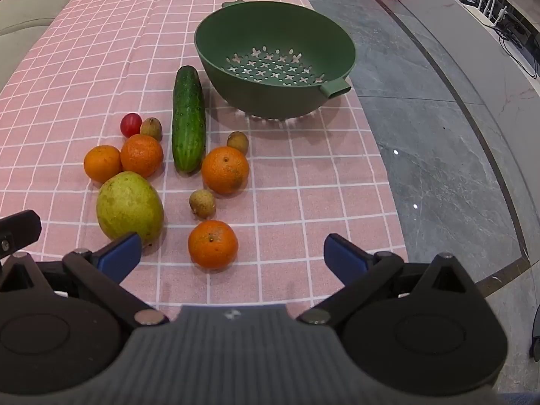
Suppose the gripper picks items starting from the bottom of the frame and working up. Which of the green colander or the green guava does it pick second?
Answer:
The green colander.
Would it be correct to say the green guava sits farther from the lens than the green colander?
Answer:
No.
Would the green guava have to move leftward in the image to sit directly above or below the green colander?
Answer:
No.
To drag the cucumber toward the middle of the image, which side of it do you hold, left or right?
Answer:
Right.
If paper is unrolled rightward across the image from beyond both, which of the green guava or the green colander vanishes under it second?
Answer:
The green colander.
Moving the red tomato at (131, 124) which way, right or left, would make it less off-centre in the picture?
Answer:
Right.
